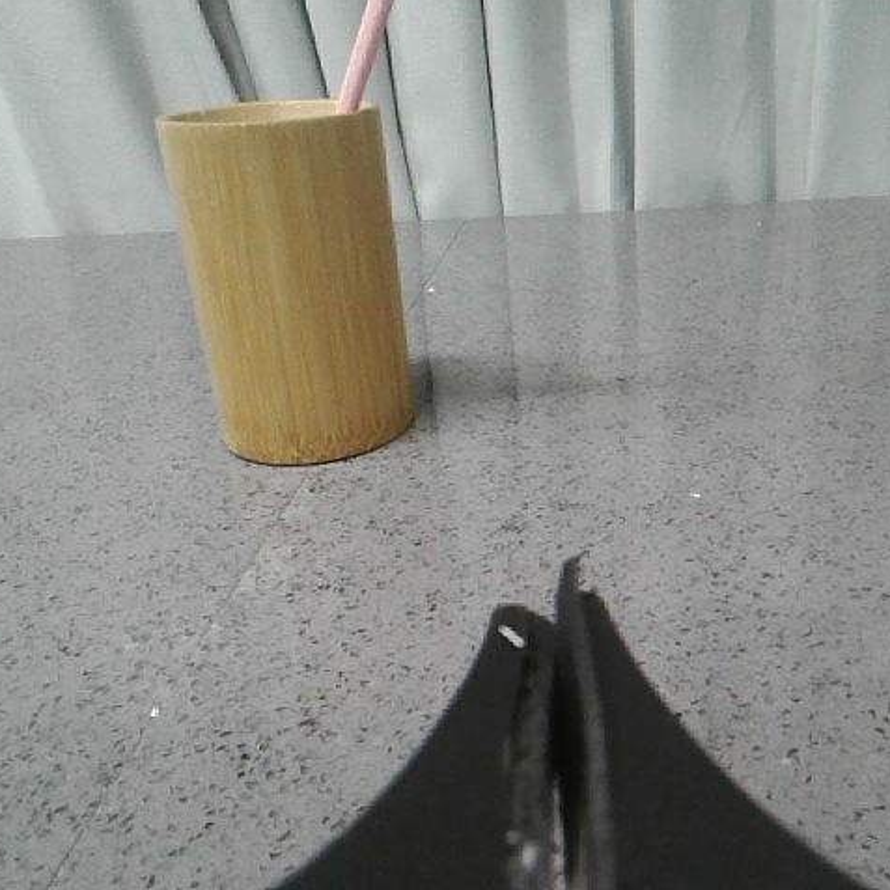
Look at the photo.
Query: Tell me the distance from the camera to the chopstick.
a. 0.33 m b. 0.59 m
Result: a
Query: Let me know the depth of the cylinder.
a. 0.62 m b. 0.33 m c. 0.18 m
Result: b
Query: Is the cylinder's width bigger than 0.2 m?
a. Yes b. No
Result: b
Query: How long do you think the cylinder is?
a. 0.15 m b. 0.05 m c. 0.09 m d. 0.03 m
Result: a
